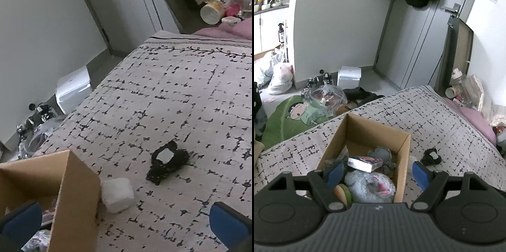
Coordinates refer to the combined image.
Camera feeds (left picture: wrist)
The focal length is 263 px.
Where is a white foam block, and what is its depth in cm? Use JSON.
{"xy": [117, 195], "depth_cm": 34.0}
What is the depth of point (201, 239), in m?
0.273
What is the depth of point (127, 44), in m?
1.542
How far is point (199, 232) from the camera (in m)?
0.280
